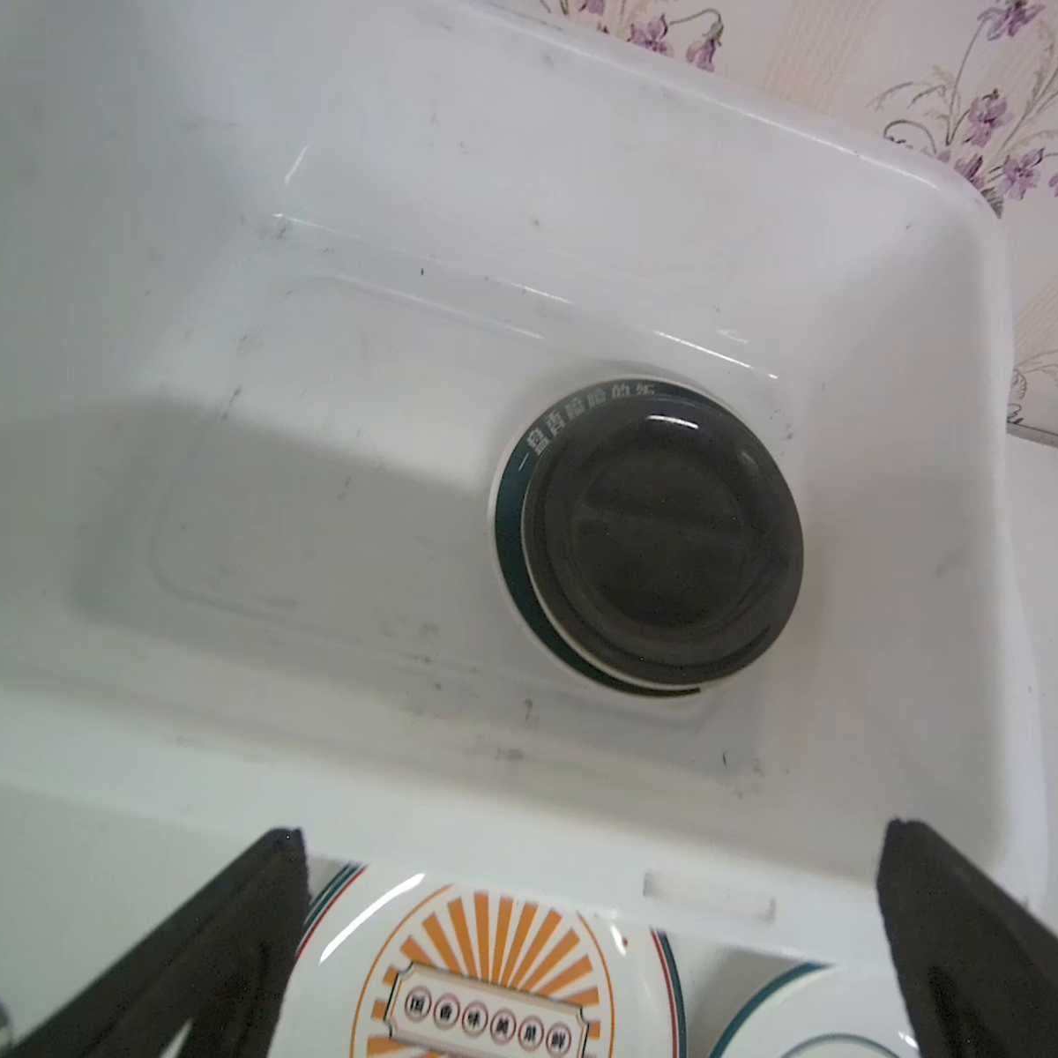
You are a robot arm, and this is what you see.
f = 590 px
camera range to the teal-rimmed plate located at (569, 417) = 35.0 cm
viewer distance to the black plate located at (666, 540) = 31.7 cm
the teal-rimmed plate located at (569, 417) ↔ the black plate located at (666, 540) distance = 9.2 cm
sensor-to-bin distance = 30.4 cm
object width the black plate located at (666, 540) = 16.3 cm
